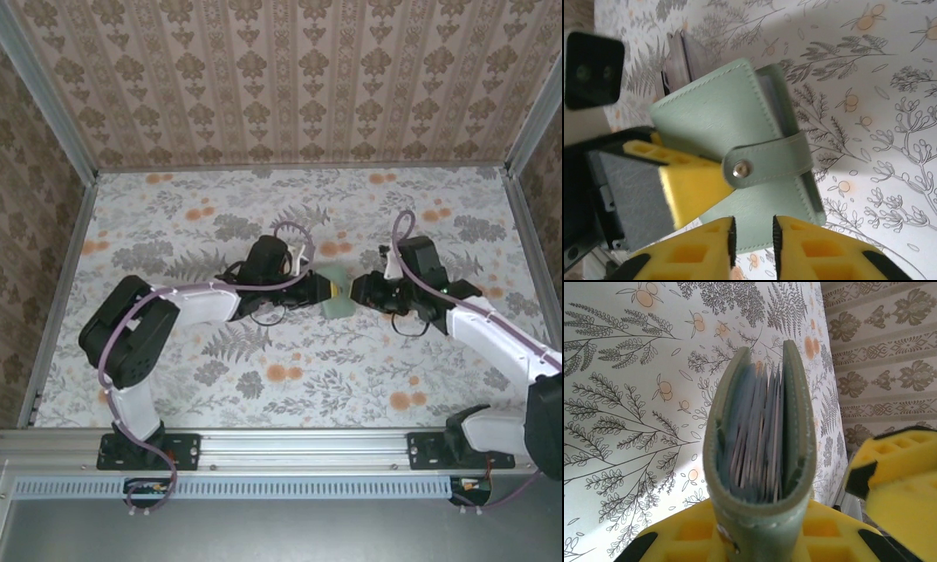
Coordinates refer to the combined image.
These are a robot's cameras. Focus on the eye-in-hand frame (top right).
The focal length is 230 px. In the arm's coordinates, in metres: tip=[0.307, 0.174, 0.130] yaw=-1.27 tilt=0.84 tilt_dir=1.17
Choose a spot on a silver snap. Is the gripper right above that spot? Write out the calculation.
Silver snap: pixel (741, 169)
Where the gripper would land: (803, 208)
Error right in the picture ≈ -0.020 m
Error up in the picture ≈ 0.022 m
Picture right, in the arm's axes = (cos(yaw), sin(yaw)) = (cos(-1.27), sin(-1.27)) = (0.296, -0.955)
Picture up, in the arm's axes = (-sin(yaw), cos(yaw)) = (0.955, 0.296)
Move = error right × picture right + error up × picture up = -0.020 × (0.296, -0.955) + 0.022 × (0.955, 0.296) = (0.015, 0.026) m
Target = tip + move = (0.307, 0.174) + (0.015, 0.026) = (0.322, 0.200) m
Length of the move = √(0.015² + 0.026²) = 0.030 m
Lined up (within 0.02 m)? 0.030 ≥ 0.02, so no
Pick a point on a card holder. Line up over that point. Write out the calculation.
Card holder: pixel (722, 116)
Where the gripper would land: (803, 208)
Error right in the picture ≈ -0.028 m
Error up in the picture ≈ 0.049 m
Picture right, in the arm's axes = (cos(yaw), sin(yaw)) = (cos(-1.27), sin(-1.27)) = (0.296, -0.955)
Picture up, in the arm's axes = (-sin(yaw), cos(yaw)) = (0.955, 0.296)
Move = error right × picture right + error up × picture up = -0.028 × (0.296, -0.955) + 0.049 × (0.955, 0.296) = (0.039, 0.041) m
Target = tip + move = (0.307, 0.174) + (0.039, 0.041) = (0.346, 0.215) m
Length of the move = √(0.039² + 0.041²) = 0.057 m
Lined up to begin with (within 0.02 m)? 0.057 ≥ 0.02, so no
